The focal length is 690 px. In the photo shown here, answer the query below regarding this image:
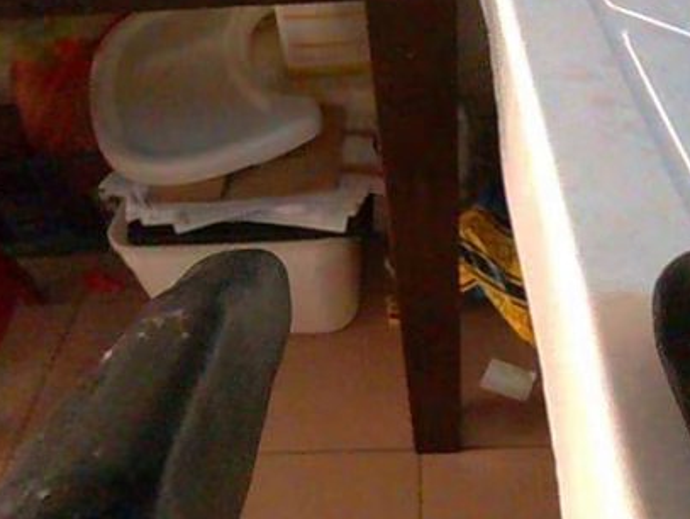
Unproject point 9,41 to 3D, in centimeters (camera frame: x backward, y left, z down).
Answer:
(-105.2, 47.8, -31.3)

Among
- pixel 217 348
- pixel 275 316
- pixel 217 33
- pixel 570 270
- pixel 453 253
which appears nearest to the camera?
pixel 217 348

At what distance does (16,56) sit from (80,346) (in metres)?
0.43

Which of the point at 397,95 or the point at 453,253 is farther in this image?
the point at 453,253

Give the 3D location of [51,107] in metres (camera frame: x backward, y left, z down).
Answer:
(-1.038, 0.414, -0.217)

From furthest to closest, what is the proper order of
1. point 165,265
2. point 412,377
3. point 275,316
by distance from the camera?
point 165,265
point 412,377
point 275,316

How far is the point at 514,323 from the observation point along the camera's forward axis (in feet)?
2.74

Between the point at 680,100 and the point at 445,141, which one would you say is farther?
the point at 445,141

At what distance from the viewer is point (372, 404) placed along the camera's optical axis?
35.29 inches

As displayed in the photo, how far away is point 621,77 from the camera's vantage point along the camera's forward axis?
0.17 m

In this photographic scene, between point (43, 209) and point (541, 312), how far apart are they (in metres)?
1.02

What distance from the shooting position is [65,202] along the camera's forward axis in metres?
1.04

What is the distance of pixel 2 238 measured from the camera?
3.529 ft

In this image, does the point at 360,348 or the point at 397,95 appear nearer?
the point at 397,95

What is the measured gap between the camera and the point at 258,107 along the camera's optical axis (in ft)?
2.98

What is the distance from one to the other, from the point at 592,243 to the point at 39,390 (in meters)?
0.97

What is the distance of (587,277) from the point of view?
0.399ft

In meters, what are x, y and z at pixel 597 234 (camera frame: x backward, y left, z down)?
(-0.130, -0.049, -0.005)

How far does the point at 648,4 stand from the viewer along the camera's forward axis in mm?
204

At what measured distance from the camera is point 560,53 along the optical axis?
185 mm

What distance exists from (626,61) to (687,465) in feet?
0.41
